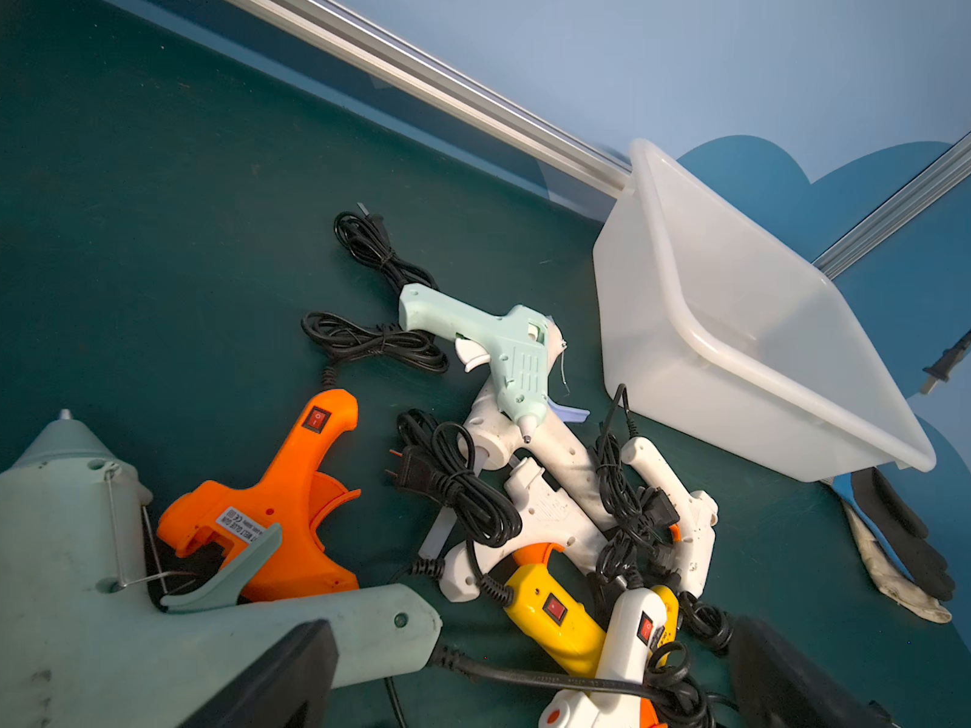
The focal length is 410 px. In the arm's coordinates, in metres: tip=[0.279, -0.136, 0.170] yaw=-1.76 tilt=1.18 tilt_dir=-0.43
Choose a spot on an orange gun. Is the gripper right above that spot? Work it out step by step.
Orange gun: at (278, 505)
Where the gripper would land: (411, 658)
Offset right in the picture ≈ -0.068 m
Offset up in the picture ≈ 0.057 m
Picture right, in the arm's axes = (cos(yaw), sin(yaw)) = (cos(-1.76), sin(-1.76)) = (-0.188, -0.982)
Picture up, in the arm's axes = (-sin(yaw), cos(yaw)) = (0.982, -0.188)
Move = offset right * picture right + offset up * picture up = -0.068 * (-0.188, -0.982) + 0.057 * (0.982, -0.188) = (0.069, 0.056) m
Target = tip + move = (0.279, -0.136) + (0.069, 0.056) = (0.348, -0.080) m
Length of the move = sqrt(0.069^2 + 0.056^2) = 0.089 m
Lined up (within 0.02 m)? 0.089 >= 0.02, so no
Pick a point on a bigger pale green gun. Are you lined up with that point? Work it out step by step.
Bigger pale green gun: at (88, 566)
Where the gripper would land: (411, 658)
Offset right in the picture ≈ -0.117 m
Offset up in the picture ≈ 0.021 m
Picture right, in the arm's axes = (cos(yaw), sin(yaw)) = (cos(-1.76), sin(-1.76)) = (-0.188, -0.982)
Picture up, in the arm's axes = (-sin(yaw), cos(yaw)) = (0.982, -0.188)
Move = offset right * picture right + offset up * picture up = -0.117 * (-0.188, -0.982) + 0.021 * (0.982, -0.188) = (0.043, 0.111) m
Target = tip + move = (0.279, -0.136) + (0.043, 0.111) = (0.322, -0.025) m
Length of the move = sqrt(0.043^2 + 0.111^2) = 0.119 m
Lined up (within 0.02 m)? 0.119 >= 0.02, so no
